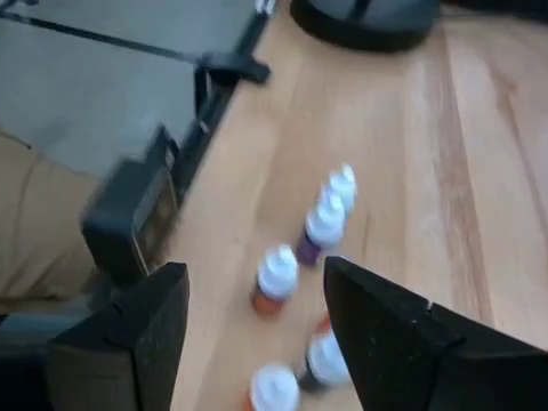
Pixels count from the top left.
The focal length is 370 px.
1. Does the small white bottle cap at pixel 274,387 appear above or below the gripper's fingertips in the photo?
Below.
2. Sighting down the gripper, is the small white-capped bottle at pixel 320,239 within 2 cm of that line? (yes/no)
No.
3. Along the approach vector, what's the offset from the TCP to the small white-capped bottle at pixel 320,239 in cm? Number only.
7.7
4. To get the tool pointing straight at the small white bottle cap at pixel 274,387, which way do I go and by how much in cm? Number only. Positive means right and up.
(0.8, -5.1)
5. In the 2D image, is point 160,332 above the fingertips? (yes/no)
No.
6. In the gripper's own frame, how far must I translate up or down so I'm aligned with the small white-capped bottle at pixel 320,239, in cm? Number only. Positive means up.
-2.6
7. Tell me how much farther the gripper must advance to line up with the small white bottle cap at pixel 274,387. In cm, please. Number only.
0.5
